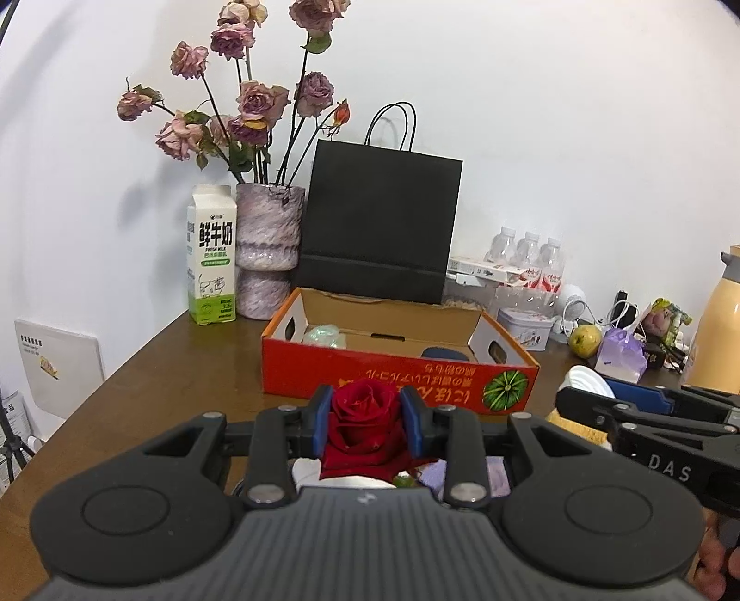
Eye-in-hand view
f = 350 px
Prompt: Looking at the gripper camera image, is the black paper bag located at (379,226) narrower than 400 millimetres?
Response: yep

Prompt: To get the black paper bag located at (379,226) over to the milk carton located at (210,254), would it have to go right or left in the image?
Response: left

